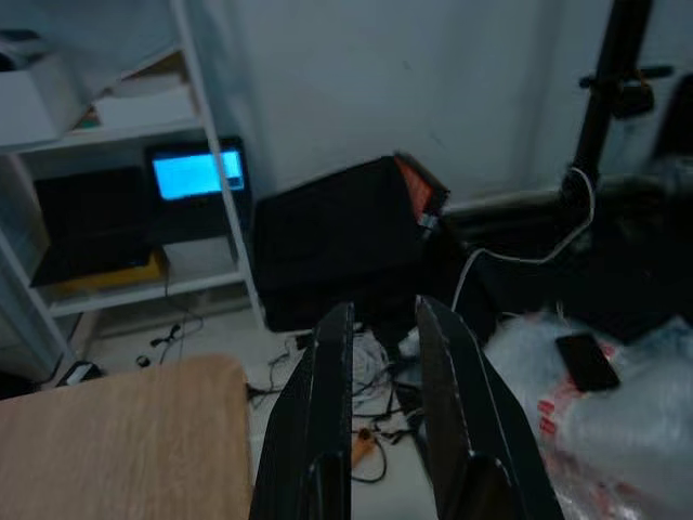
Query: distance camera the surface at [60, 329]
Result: 114.6 cm
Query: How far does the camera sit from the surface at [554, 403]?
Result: 78.0 cm
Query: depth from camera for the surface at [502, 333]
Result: 94.7 cm
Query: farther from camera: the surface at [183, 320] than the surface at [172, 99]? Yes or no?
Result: yes
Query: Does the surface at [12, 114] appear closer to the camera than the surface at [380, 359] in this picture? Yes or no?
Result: yes
